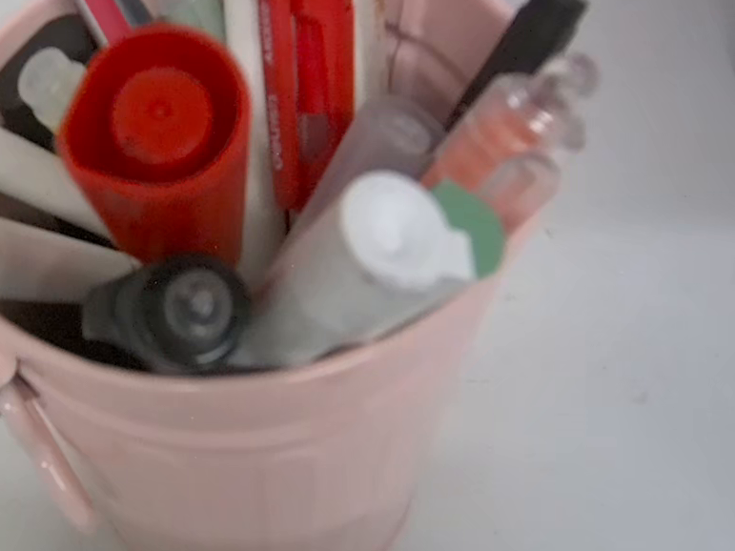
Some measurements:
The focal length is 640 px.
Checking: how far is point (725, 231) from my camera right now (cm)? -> The depth is 24.5 centimeters.
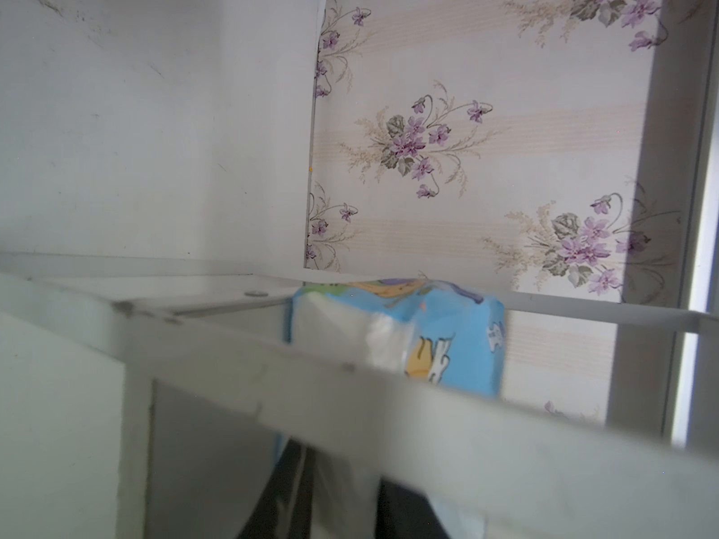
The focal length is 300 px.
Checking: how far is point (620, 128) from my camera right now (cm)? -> The depth is 30.7 centimeters.
